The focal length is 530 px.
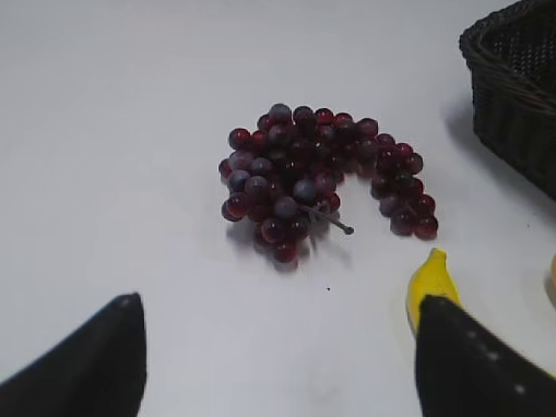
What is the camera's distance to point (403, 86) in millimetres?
541

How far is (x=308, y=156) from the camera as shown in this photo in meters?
0.426

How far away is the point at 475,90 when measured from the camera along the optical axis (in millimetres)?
457

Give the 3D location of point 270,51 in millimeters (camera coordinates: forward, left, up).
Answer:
(570, 8, 168)

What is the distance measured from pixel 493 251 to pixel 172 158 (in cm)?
27.9

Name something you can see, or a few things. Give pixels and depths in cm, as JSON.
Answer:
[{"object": "black basket", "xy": [553, 108], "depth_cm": 38.7}, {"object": "banana", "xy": [430, 286], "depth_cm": 37.6}, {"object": "grape", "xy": [321, 179], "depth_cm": 41.4}, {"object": "white table", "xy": [84, 142], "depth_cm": 48.5}]

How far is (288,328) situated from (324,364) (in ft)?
0.116

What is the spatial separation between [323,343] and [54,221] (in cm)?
23.6

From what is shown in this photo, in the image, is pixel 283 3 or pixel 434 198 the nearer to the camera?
pixel 434 198

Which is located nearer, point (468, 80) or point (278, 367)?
point (278, 367)

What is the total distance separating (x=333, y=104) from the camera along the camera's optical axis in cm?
52.3

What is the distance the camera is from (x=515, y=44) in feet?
1.562

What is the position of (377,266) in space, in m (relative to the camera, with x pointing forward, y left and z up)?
(0.416, -0.077, -0.045)

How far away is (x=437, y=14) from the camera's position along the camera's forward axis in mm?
617

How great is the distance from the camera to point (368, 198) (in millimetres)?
456

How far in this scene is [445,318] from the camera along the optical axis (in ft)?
0.346

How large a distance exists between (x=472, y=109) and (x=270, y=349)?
0.312 metres

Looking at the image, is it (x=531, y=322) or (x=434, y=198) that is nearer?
(x=531, y=322)
